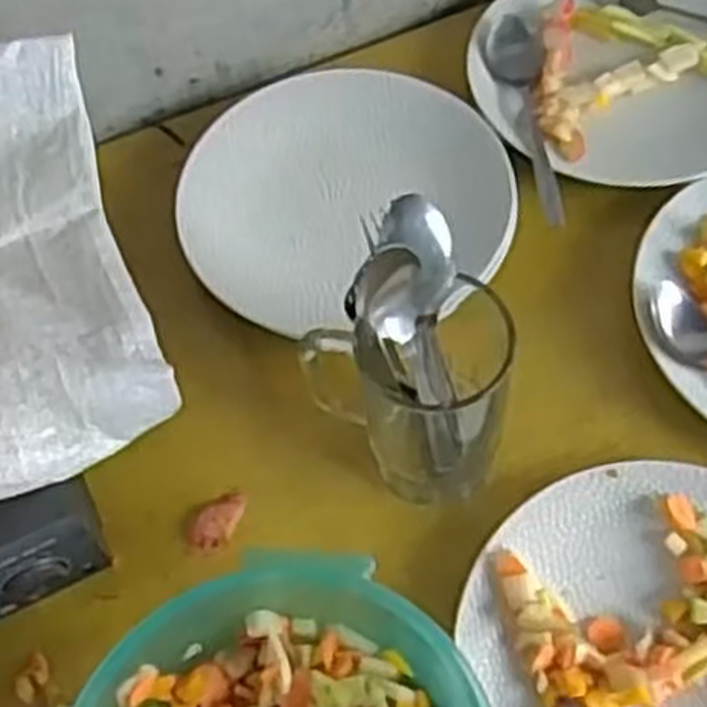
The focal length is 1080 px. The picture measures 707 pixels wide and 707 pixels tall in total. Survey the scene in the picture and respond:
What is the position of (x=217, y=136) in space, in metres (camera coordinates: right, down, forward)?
(-0.087, -0.139, 0.684)

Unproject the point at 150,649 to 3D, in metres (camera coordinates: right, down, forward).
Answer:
(-0.096, 0.139, 0.521)

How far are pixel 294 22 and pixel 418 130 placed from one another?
0.418 feet

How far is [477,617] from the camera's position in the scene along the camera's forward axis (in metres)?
0.543

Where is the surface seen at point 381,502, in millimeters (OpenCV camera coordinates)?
(15, 81, 596)

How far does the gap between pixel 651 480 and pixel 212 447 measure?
9.45 inches

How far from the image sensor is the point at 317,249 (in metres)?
0.656

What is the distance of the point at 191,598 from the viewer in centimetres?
52.8

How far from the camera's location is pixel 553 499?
568 mm

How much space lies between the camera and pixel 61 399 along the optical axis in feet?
1.650

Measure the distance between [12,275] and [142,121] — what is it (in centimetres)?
22.5

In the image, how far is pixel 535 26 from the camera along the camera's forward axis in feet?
2.374

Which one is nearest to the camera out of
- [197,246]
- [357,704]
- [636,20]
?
[357,704]

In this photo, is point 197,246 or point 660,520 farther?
point 197,246

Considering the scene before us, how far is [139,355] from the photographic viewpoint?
511 millimetres

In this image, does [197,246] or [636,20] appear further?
[636,20]

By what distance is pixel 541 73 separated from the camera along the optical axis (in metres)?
0.710

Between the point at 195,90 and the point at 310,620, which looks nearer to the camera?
the point at 310,620

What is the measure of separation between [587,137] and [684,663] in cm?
32.5

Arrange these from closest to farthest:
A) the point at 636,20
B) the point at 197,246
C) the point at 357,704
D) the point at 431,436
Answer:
the point at 357,704, the point at 431,436, the point at 197,246, the point at 636,20

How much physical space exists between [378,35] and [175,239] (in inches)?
9.13

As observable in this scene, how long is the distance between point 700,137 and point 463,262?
0.588 feet

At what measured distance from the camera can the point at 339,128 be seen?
689 millimetres
